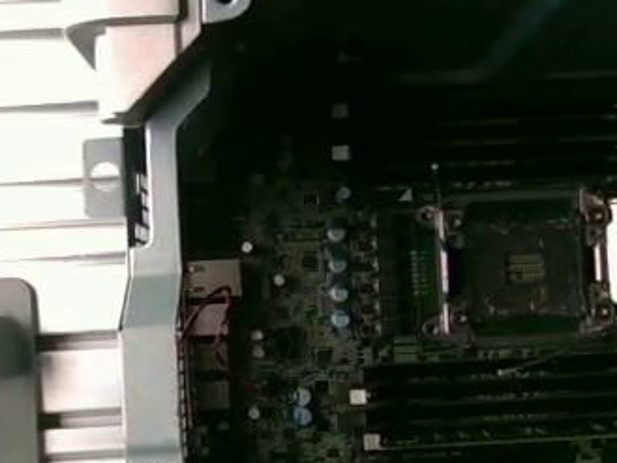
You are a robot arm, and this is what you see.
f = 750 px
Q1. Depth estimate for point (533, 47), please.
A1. 33.0 cm.

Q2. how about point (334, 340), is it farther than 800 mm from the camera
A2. No.

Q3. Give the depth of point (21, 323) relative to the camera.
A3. 37.2 cm.

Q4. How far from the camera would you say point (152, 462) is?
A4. 20.6 cm.

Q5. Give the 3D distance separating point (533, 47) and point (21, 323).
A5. 27.7 cm.

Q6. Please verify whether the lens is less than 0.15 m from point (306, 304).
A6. No.

